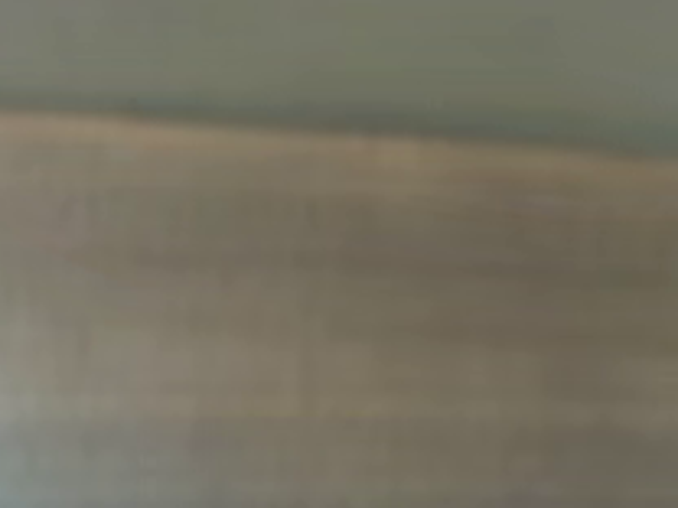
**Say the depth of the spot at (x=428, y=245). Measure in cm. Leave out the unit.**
56.1

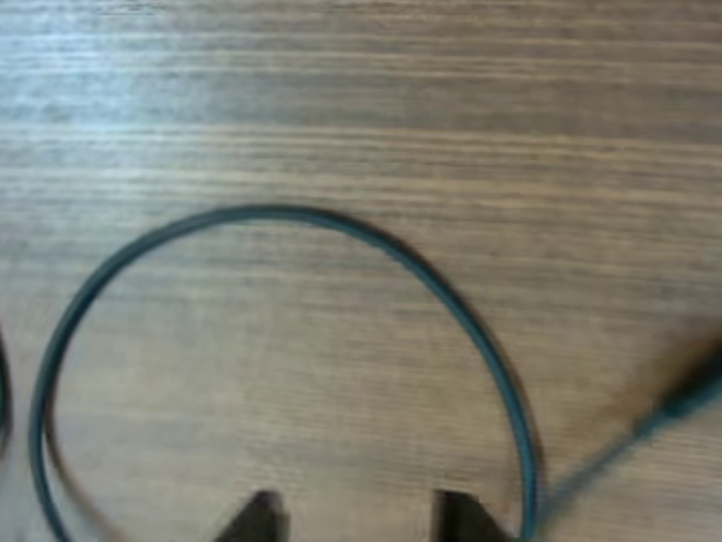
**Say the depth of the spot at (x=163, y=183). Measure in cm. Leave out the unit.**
20.4

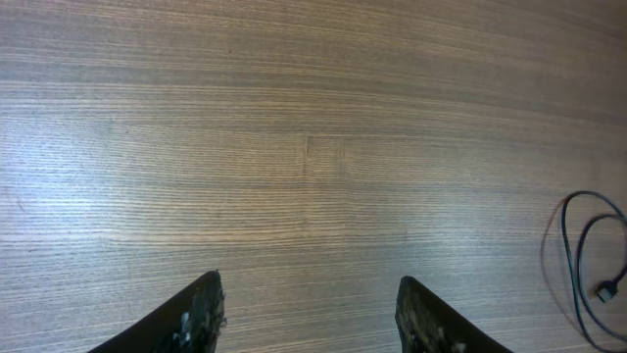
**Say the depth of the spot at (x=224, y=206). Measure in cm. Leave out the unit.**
27.4

